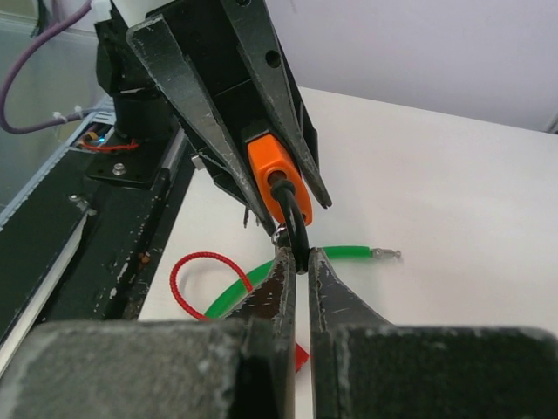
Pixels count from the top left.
In this photo, of the spot at pixel x=431, y=50 and the black shackle seen at x=293, y=223, the one closer to the camera is the black shackle seen at x=293, y=223.
Seen from the camera, the spot at pixel x=308, y=62 lies at a depth of 72.3 cm.
The spot at pixel x=536, y=140 has a depth from the camera of 66.6 cm.
Of the pair the spot at pixel x=352, y=403 and the spot at pixel x=64, y=234, the one farther out is the spot at pixel x=64, y=234.
